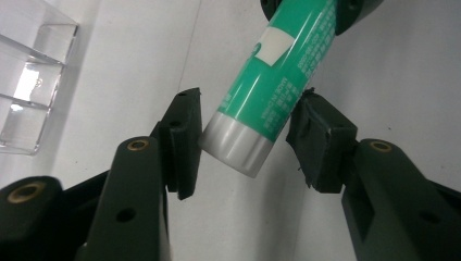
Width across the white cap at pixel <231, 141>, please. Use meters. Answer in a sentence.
In reality, the white cap at pixel <231, 141> is 0.014 m wide.
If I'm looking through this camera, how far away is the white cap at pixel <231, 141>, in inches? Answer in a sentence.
The white cap at pixel <231, 141> sits 3.2 in from the camera.
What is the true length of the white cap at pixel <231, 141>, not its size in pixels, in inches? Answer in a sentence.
The longest visible dimension of the white cap at pixel <231, 141> is 0.9 in.
